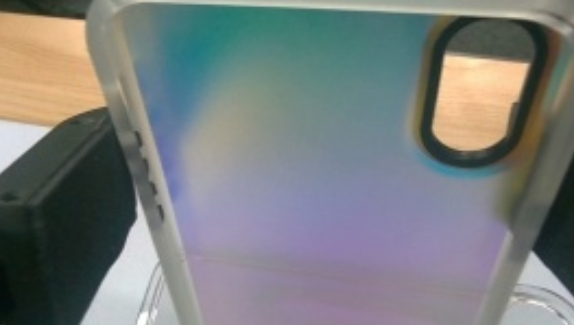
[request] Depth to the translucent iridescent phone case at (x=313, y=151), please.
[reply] 8.1 cm
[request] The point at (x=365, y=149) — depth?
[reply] 8.0 cm
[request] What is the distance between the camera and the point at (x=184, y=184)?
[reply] 8.7 cm
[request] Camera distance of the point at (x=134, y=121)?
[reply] 8.1 cm
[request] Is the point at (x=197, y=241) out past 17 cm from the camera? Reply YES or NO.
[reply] NO
